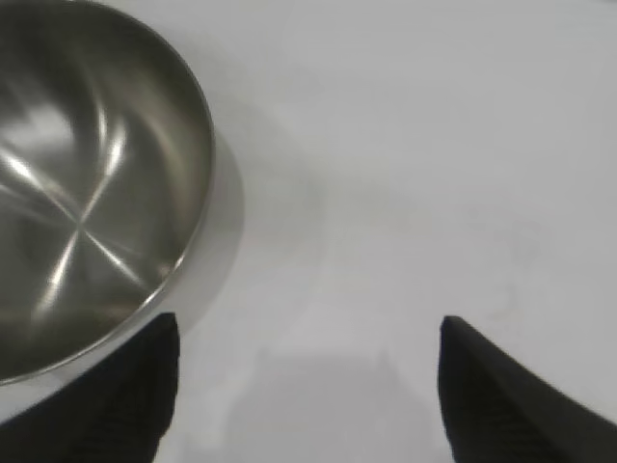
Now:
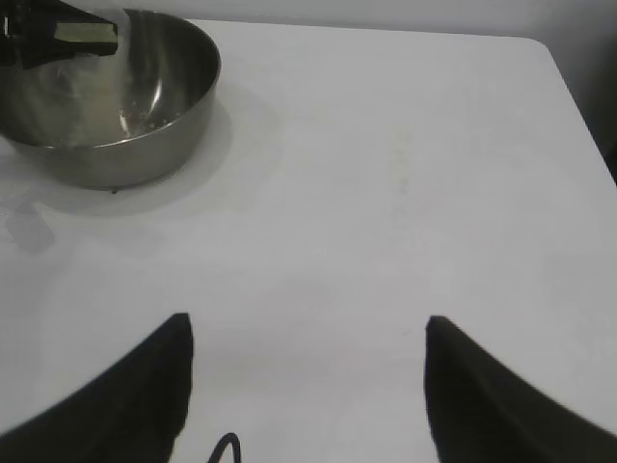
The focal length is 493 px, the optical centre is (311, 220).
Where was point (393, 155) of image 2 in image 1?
[481, 303]
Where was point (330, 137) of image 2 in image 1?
[385, 253]
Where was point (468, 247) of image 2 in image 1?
out of view
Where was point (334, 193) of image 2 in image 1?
[381, 377]
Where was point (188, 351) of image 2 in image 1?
on the gripper
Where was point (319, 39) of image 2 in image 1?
[388, 28]
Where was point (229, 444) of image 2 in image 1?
out of view
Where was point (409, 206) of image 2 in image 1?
hidden
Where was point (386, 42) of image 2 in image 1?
[493, 43]
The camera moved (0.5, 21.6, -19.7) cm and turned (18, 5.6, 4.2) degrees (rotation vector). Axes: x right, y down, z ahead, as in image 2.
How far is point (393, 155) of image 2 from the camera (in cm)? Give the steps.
Match in image 1: (481, 303)
Lens distortion: small
Corrected for the turn = (481, 303) rotated by (-18, -5.6, -4.2) degrees = (455, 459)
Shift in y = 459 - 155 = 304 px
Pixels from centre = 459 - 220 = 239 px
Depth = (focal length * move down - pixels from centre * move ahead) / shift = (493 * 21.6 - 239 * (-19.7)) / 304 = (10648.8 - (-4708.3)) / 304 = 15357.1 / 304 = 50.5 cm
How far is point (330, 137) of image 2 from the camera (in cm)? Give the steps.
Match in image 1: (385, 253)
Lens distortion: small
Corrected for the turn = (385, 253) rotated by (-18, -5.6, -4.2) degrees = (348, 412)
Shift in y = 412 - 137 = 275 px
Pixels from centre = 412 - 220 = 192 px
Depth = (focal length * move down - pixels from centre * move ahead) / shift = (493 * 21.6 - 192 * (-19.7)) / 275 = (10648.8 - (-3782.4)) / 275 = 14431.2 / 275 = 52.5 cm
